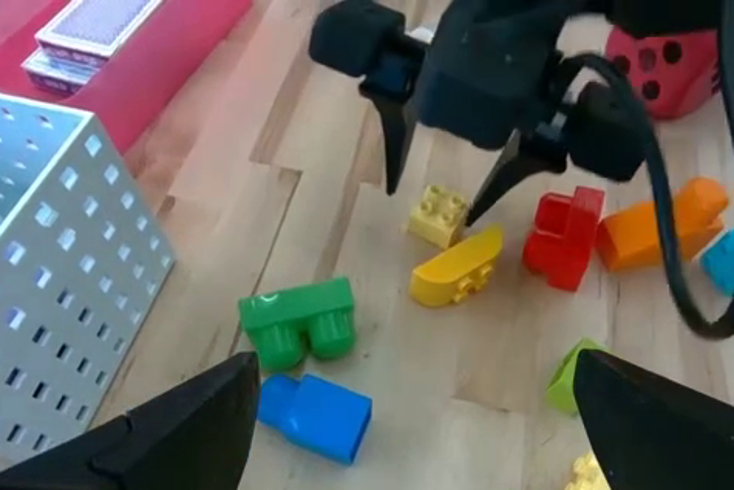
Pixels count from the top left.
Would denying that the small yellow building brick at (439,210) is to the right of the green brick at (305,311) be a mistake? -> Yes.
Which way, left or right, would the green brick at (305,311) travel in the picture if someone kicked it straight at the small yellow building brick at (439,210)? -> Right.
